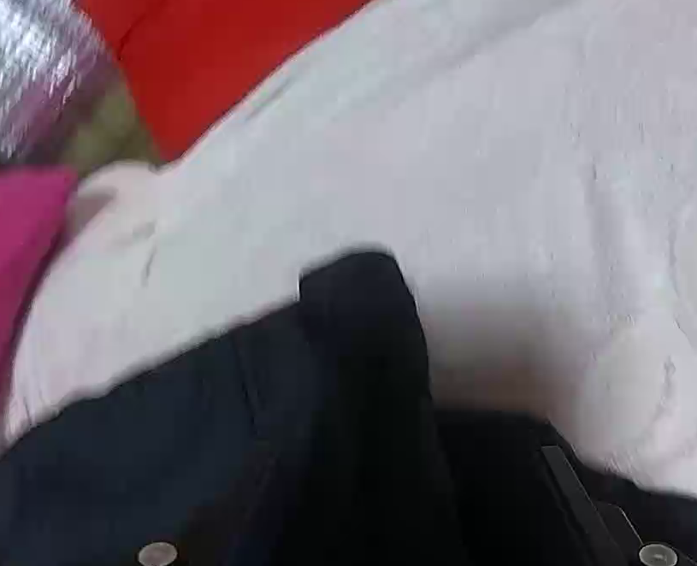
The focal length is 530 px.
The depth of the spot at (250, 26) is 0.545 m.
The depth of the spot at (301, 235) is 0.314 m.
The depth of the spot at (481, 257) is 0.218 m.
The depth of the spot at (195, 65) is 0.574 m.
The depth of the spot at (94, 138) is 0.855 m.
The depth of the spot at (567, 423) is 0.159 m.
